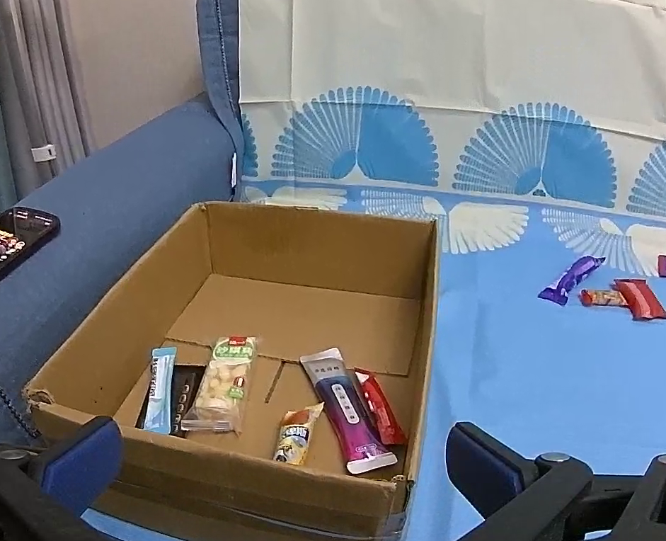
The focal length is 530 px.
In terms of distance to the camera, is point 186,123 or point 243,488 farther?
point 186,123

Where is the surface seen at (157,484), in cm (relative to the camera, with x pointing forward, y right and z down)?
(33.5, -12.1, 14.9)

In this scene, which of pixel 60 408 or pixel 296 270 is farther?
pixel 296 270

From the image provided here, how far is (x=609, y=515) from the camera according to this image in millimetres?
79

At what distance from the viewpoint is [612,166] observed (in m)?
0.772

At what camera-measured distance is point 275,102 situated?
0.846 m

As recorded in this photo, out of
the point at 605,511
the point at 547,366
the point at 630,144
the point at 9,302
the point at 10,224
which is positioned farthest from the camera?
the point at 630,144

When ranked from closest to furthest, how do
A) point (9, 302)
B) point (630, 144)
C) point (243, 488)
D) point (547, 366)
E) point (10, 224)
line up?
point (243, 488), point (9, 302), point (10, 224), point (547, 366), point (630, 144)

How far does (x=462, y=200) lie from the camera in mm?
848

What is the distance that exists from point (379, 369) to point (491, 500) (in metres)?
0.411

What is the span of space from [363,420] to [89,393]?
0.783ft

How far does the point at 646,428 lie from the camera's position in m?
0.455

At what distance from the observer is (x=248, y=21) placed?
815 millimetres

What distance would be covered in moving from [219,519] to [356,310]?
0.309 metres

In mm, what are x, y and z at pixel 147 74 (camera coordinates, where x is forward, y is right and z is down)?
(1081, -406, -444)

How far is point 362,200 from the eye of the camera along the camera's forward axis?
0.871 m

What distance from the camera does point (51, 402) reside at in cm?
33.3

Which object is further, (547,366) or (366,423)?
(547,366)

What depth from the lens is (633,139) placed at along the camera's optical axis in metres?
0.747

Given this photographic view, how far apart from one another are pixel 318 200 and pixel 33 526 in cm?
83.4

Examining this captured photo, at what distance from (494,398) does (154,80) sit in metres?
0.971

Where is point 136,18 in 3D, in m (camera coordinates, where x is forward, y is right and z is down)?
(1.014, -0.416, -0.559)

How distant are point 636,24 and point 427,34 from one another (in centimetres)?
35.1
